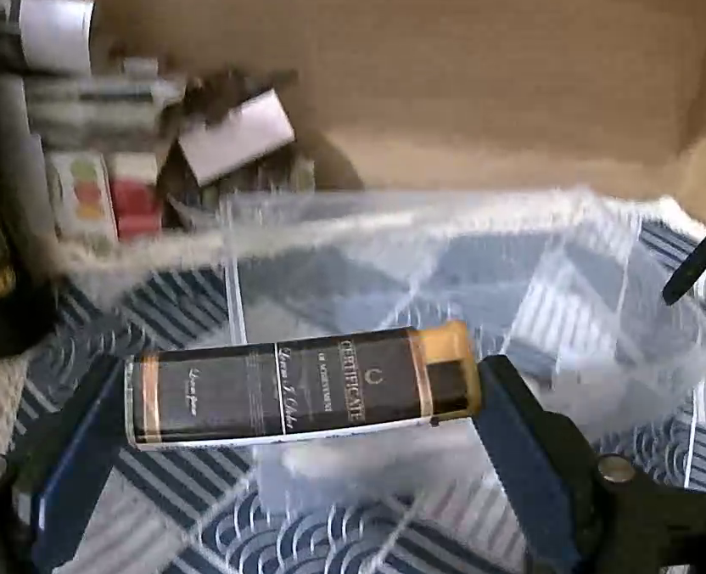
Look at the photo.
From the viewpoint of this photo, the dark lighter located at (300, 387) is 0.111 m away.
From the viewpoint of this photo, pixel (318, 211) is 0.304 m away.
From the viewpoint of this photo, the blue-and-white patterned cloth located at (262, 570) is 0.204 m away.
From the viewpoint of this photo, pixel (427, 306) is 0.348 m away.
